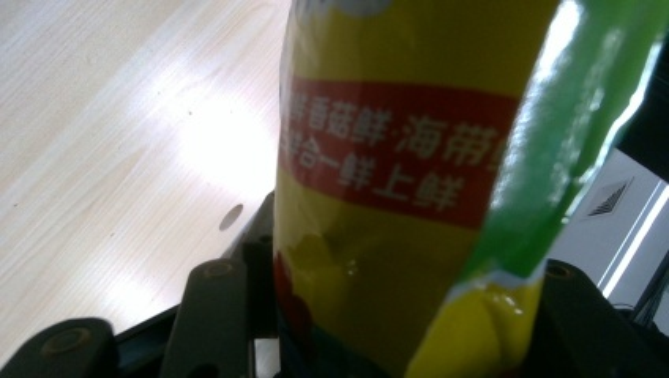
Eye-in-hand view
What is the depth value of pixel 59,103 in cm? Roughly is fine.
19 cm
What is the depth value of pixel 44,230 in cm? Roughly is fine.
23 cm
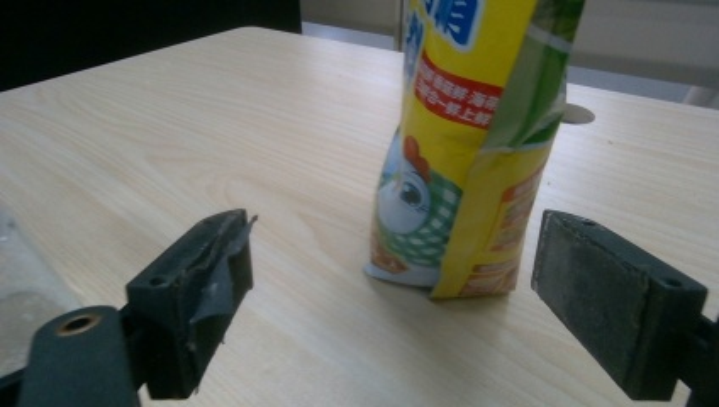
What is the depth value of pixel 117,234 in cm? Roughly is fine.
23 cm
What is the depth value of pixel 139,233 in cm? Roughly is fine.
23 cm
